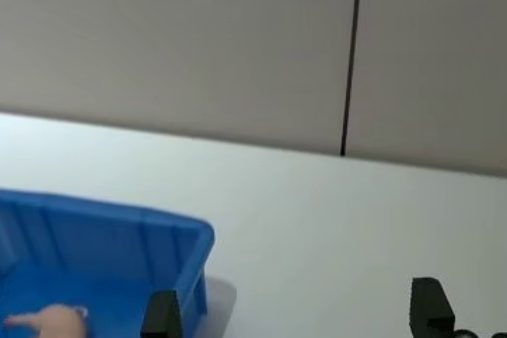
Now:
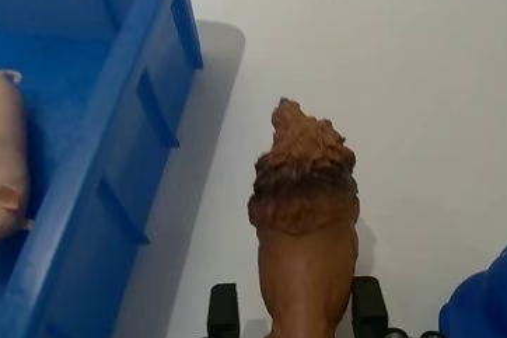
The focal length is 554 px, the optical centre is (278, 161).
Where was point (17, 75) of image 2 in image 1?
[85, 310]
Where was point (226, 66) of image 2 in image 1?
[222, 311]
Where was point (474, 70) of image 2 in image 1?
[386, 331]
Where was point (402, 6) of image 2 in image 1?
[344, 278]
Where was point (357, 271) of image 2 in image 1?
out of view
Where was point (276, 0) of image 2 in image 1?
[261, 266]
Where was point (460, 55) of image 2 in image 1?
[378, 319]
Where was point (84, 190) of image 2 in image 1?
out of view
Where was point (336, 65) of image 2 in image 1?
[296, 319]
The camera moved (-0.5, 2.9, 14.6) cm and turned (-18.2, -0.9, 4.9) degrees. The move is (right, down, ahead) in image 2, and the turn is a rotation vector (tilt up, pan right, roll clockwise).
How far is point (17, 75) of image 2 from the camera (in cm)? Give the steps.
Same point in image 1: (85, 310)
Lens distortion: small
With the camera's turn undone = (85, 310) rotated by (18.2, 0.9, -4.9) degrees = (107, 145)
Parallax in x = 107 − 17 = 90 px
Pixels from centre = 107 − 278 = -171 px
Depth = (focal length × move right − pixels from centre × move ahead) ÷ parallax = (554 × (-0.5) − (-171) × 14.6) ÷ 90 = (-277 − (-2496.6)) ÷ 90 = 2219.6 ÷ 90 = 24.7 cm
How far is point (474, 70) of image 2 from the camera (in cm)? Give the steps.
Same point in image 1: (386, 331)
Lens distortion: small
With the camera's turn undone = (386, 331) rotated by (18.2, 0.9, -4.9) degrees = (397, 141)
Parallax in x = 397 − 474 = -77 px
Pixels from centre = 397 − 278 = 119 px
Depth = (focal length × move right − pixels from centre × move ahead) ÷ parallax = (554 × (-0.5) − 119 × 14.6) ÷ (-77) = (-277 − 1737.4) ÷ (-77) = -2014.4 ÷ (-77) = 26.2 cm
